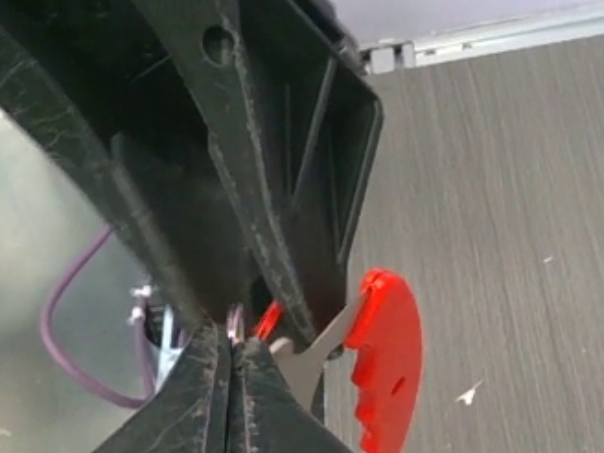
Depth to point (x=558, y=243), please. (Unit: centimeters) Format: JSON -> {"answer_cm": 59.8}
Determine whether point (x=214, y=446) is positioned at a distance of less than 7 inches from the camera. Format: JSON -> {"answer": true}
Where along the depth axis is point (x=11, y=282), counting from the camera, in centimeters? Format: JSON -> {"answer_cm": 69.1}
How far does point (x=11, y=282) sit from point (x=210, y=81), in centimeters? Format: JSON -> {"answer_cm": 56.6}
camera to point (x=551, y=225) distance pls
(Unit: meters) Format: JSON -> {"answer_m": 0.609}
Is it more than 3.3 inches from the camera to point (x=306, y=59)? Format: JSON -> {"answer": true}
